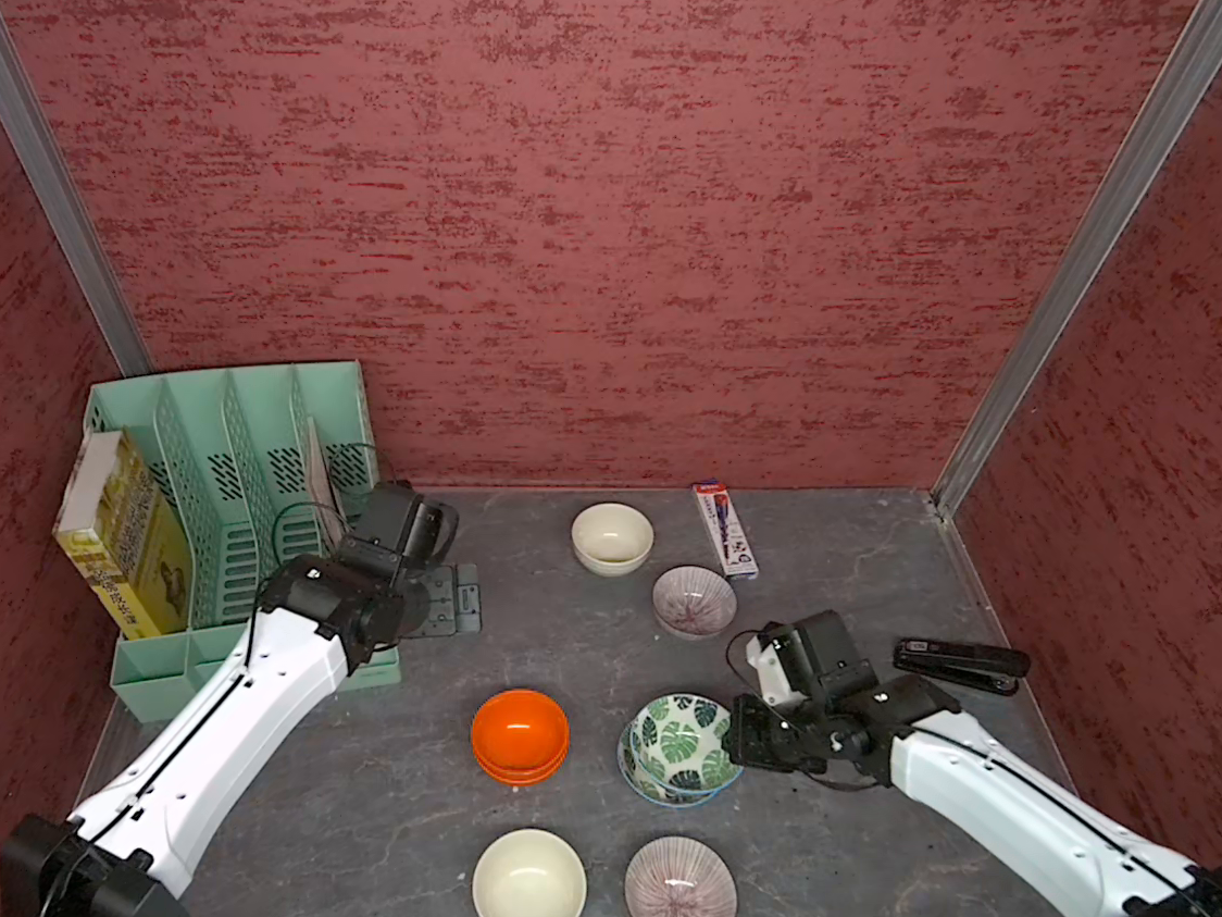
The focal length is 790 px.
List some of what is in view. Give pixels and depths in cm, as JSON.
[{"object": "small orange bowl", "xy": [519, 735], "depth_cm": 95.4}, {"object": "small green leaf bowl", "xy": [674, 752], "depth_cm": 87.9}, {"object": "small cream bowl", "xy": [610, 537], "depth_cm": 112.9}, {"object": "small pink striped bowl", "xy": [688, 602], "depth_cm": 108.4}, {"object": "large green leaf bowl", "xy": [674, 767], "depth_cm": 86.4}, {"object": "large orange bowl", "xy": [511, 753], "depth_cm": 90.8}]
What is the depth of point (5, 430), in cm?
82.5
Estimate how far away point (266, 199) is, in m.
0.91
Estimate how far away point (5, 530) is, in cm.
82.6
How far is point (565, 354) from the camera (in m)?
1.07
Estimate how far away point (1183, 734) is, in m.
0.82
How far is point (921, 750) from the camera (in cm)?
56.4
